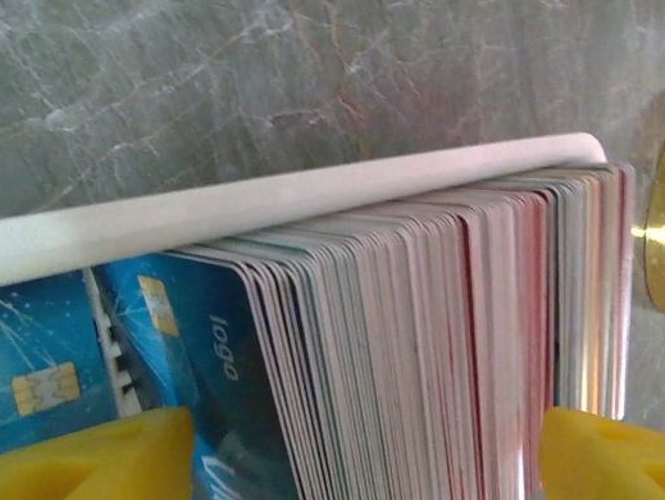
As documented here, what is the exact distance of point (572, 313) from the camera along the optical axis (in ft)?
0.41

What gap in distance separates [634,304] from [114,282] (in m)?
0.29

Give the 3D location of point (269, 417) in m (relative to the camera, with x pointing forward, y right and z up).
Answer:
(0.078, -0.010, -0.026)

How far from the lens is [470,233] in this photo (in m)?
0.10

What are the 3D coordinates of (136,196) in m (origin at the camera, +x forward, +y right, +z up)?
(0.113, -0.043, 0.012)

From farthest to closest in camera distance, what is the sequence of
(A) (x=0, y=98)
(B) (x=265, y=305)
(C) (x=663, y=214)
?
(C) (x=663, y=214) > (A) (x=0, y=98) > (B) (x=265, y=305)

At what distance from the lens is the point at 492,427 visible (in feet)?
0.37

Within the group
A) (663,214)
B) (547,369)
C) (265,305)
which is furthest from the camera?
(663,214)

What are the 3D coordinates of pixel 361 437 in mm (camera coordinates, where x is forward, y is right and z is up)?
(88, 5, -33)

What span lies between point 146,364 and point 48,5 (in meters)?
0.07

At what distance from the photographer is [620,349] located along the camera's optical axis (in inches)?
5.82

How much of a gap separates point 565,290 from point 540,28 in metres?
0.12

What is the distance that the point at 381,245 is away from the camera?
3.26 inches

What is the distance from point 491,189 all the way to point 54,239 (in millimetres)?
87

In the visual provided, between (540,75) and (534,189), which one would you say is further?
(540,75)

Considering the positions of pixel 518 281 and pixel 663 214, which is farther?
pixel 663 214

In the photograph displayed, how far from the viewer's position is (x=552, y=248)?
0.11 metres

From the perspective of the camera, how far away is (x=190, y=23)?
4.43 inches

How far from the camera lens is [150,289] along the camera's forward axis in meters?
0.09

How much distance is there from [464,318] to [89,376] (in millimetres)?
81

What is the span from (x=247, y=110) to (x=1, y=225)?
0.07 metres

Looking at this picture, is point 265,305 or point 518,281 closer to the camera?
point 265,305

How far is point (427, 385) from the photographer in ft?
0.31
